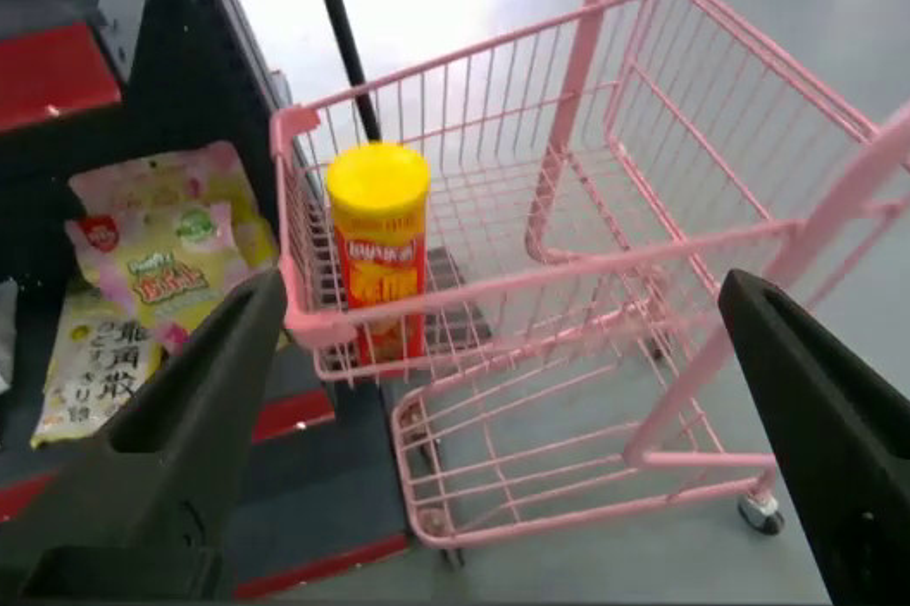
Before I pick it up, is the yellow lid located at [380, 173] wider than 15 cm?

no

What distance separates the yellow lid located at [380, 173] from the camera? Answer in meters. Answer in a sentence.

From the lens, the yellow lid located at [380, 173] is about 0.370 m away.

